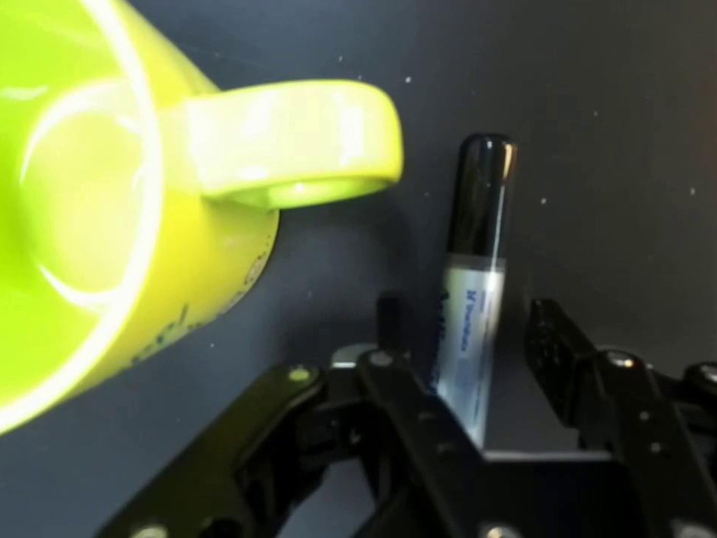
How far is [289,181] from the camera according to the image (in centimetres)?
9.4

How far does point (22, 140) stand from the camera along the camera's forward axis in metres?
0.162

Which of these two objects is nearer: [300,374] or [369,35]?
[300,374]

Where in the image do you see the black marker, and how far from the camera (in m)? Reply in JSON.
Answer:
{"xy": [479, 206], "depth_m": 0.157}

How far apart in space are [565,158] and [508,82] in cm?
3.0

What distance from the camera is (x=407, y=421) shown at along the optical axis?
9.6 cm

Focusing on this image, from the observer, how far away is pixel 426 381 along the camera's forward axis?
17.7cm

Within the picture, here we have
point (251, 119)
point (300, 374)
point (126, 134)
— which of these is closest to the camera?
point (251, 119)

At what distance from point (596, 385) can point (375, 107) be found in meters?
0.074

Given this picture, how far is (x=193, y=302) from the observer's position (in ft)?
0.357

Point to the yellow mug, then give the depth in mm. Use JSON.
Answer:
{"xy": [206, 243], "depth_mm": 100}

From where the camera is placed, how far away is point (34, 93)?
155 mm

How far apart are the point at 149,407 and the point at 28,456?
0.044m

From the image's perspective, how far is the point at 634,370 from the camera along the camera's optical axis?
121mm

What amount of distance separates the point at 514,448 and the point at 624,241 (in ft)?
0.247

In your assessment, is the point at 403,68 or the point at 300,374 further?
the point at 403,68

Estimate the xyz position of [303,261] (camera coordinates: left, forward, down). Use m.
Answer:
(0.018, 0.176, -0.002)

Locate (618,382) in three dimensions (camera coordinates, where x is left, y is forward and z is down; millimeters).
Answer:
(-55, 115, 24)

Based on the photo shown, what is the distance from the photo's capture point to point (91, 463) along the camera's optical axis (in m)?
0.183
